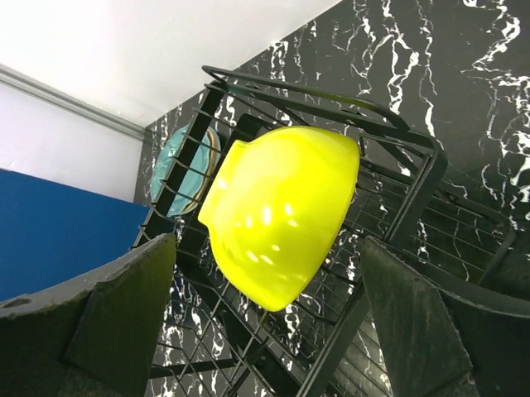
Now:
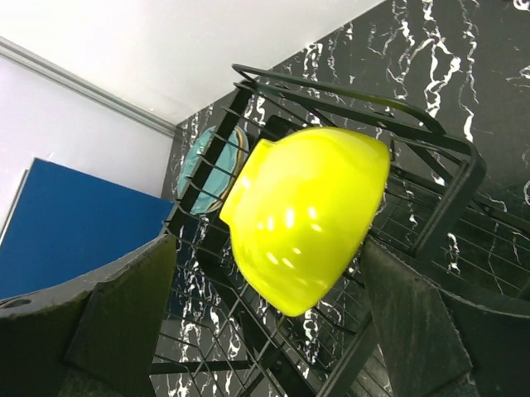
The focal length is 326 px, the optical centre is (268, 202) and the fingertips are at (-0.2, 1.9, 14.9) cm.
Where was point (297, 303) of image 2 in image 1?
[278, 298]
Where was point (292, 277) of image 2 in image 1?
[272, 273]
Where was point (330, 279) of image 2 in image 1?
[309, 273]
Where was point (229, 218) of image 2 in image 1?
[208, 219]
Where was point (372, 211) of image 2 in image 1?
[345, 204]
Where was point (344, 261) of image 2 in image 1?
[322, 255]
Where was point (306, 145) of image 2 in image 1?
[281, 144]
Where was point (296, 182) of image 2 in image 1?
[273, 181]
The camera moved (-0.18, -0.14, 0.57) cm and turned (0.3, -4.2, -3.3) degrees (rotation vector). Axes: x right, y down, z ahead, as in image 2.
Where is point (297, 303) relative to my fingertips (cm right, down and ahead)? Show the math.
Match in image 1: (278, 298)
Lens distortion: small
Without the rotation = (278, 298) rotated by (-0.3, 4.2, 3.3) degrees = (296, 301)
Shift in y = 301 - 303 = -2 px, too small to triangulate
Depth by eye ≈ 15.5 cm
Right of the camera = (x - centre x) * depth / focal length = (297 - 268) * 15.5 / 326 = 1.4 cm
Down from the camera = (y - centre y) * depth / focal length = (303 - 202) * 15.5 / 326 = 4.8 cm
Offset = (right, down, depth) - fingertips = (1.4, 4.8, 15.5) - (-0.2, 1.9, 14.9) = (1.6, 2.9, 0.6) cm
Between the fingers? no
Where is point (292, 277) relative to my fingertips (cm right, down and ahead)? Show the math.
Match in image 1: (272, 273)
Lens distortion: small
Without the rotation = (272, 273) rotated by (-0.3, 4.2, 3.3) degrees = (292, 276)
Shift in y = 276 - 277 = -1 px, too small to triangulate
Depth by eye ≈ 14.8 cm
Right of the camera = (x - centre x) * depth / focal length = (292 - 268) * 14.8 / 326 = 1.1 cm
Down from the camera = (y - centre y) * depth / focal length = (277 - 202) * 14.8 / 326 = 3.4 cm
Offset = (right, down, depth) - fingertips = (1.1, 3.4, 14.8) - (-0.2, 1.9, 14.9) = (1.3, 1.5, -0.1) cm
Between the fingers? yes
